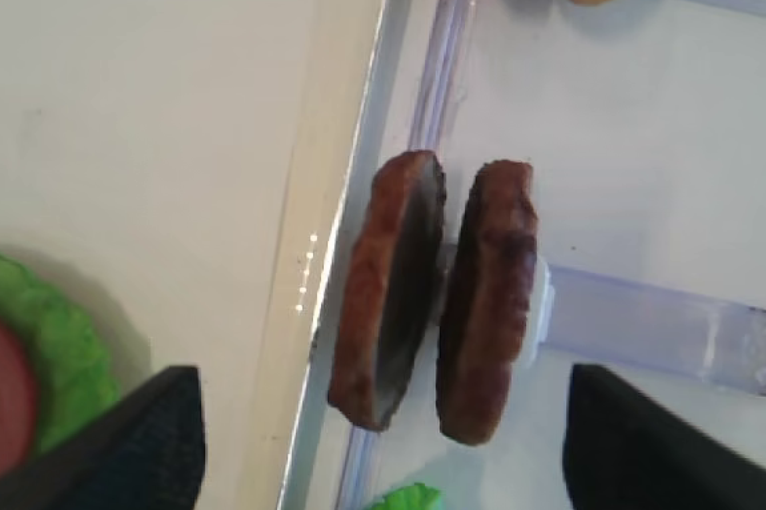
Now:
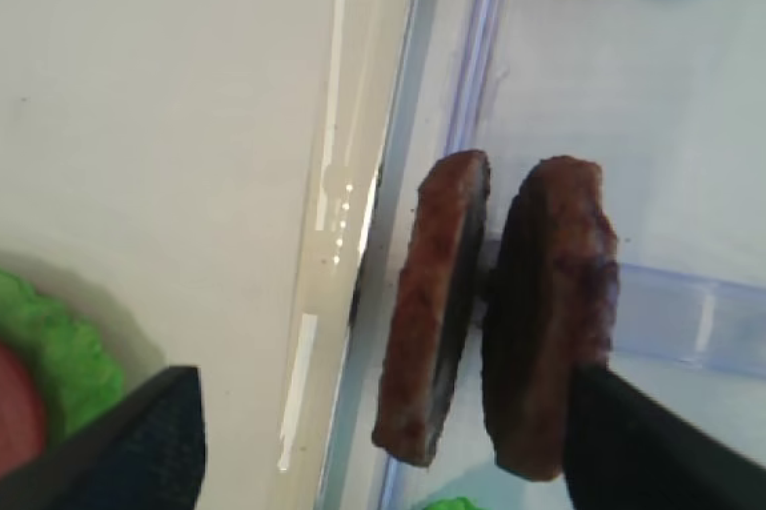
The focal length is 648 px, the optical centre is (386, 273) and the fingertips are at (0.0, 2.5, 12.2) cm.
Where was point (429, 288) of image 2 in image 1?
[376, 257]
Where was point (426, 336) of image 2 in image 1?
[373, 298]
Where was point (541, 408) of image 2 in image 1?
[471, 365]
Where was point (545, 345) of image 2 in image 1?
[474, 307]
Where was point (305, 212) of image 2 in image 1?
[283, 218]
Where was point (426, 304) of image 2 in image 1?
[374, 270]
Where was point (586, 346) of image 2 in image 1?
[508, 307]
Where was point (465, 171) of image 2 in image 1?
[412, 162]
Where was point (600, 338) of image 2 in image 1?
[519, 300]
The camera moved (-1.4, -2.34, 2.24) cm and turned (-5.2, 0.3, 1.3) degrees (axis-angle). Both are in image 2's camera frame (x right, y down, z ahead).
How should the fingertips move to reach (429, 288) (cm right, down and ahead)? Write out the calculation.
In image 1: (376, 257)
Lens distortion: small
With the camera's turn undone = (376, 257) rotated by (5.2, -0.3, -1.3) degrees = (371, 198)
Disparity in y = 198 - 288 = -90 px
Pixels from centre = 198 - 273 = -75 px
Depth = (focal length * move down - pixels from centre * move ahead) / disparity = (648 * (-2.34) - (-75) * 2.24) / (-90) = (-1516.32 - (-168)) / (-90) = -1348.32 / (-90) = 15.0 cm
Right of the camera = (x - centre x) * depth / focal length = (429 - 386) * 15.0 / 648 = 1.0 cm
Down from the camera = (y - centre y) * depth / focal length = (288 - 273) * 15.0 / 648 = 0.3 cm
From the fingertips = (right, down, depth) - fingertips = (1.0, 0.3, 15.0) - (0.0, 2.5, 12.2) = (1.0, -2.2, 2.8) cm
Between the fingers? no
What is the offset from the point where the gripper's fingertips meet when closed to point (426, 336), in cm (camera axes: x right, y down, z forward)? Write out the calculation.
In image 1: (373, 298)
Lens distortion: small
With the camera's turn undone = (373, 298) rotated by (5.2, -0.3, -1.3) degrees = (369, 239)
Disparity in y = 239 - 336 = -97 px
Pixels from centre = 239 - 273 = -34 px
Depth = (focal length * move down - pixels from centre * move ahead) / disparity = (648 * (-2.34) - (-34) * 2.24) / (-97) = (-1516.32 - (-76.16)) / (-97) = -1440.16 / (-97) = 14.8 cm
Right of the camera = (x - centre x) * depth / focal length = (426 - 386) * 14.8 / 648 = 0.9 cm
Down from the camera = (y - centre y) * depth / focal length = (336 - 273) * 14.8 / 648 = 1.4 cm
From the fingertips = (right, down, depth) - fingertips = (0.9, 1.4, 14.8) - (0.0, 2.5, 12.2) = (0.9, -1.1, 2.6) cm
Between the fingers? no
